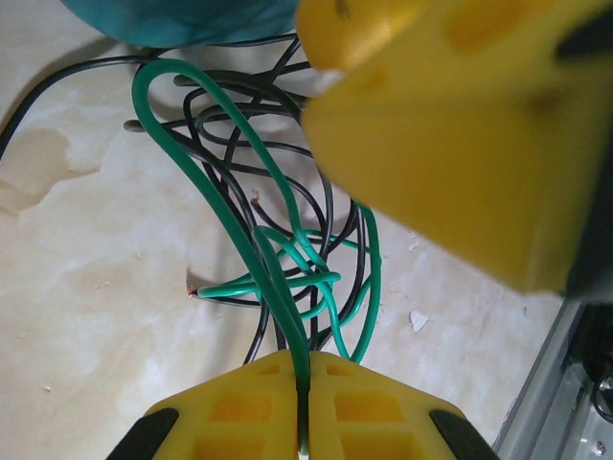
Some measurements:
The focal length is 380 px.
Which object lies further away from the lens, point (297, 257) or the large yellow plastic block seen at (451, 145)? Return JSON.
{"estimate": "point (297, 257)"}
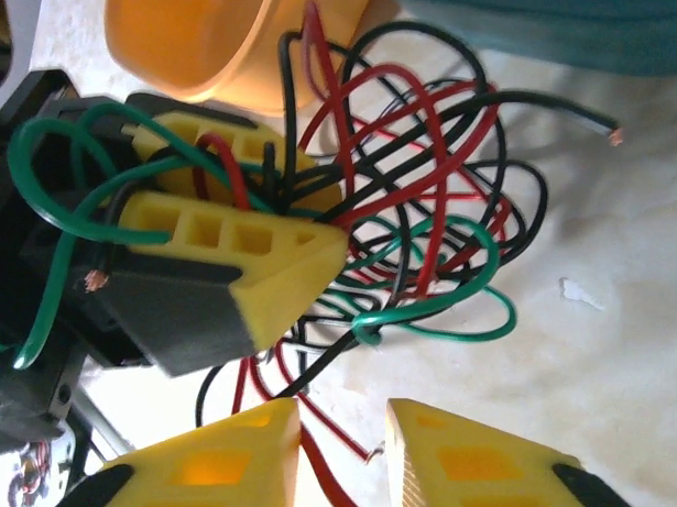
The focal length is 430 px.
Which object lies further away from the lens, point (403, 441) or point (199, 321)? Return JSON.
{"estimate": "point (199, 321)"}
